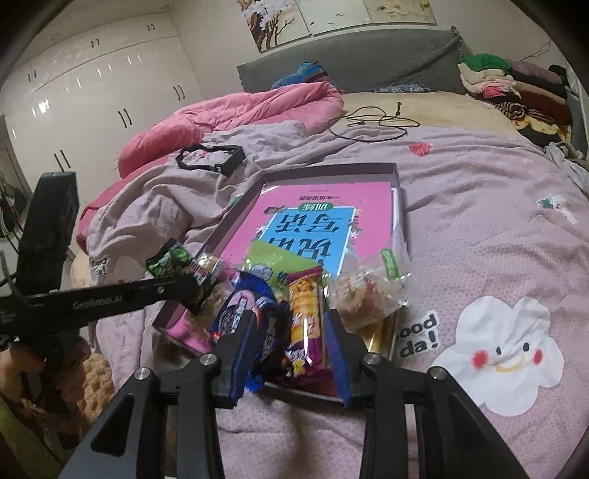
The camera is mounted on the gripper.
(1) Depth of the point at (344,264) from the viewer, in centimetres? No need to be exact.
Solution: 22 cm
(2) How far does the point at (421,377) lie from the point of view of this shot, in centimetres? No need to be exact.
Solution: 7 cm
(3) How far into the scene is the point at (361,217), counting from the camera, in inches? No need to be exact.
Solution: 10 in
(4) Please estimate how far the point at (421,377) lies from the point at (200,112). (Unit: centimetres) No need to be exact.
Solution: 103 cm
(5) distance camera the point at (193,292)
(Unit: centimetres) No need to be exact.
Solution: 18 cm
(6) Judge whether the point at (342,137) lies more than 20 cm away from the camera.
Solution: yep
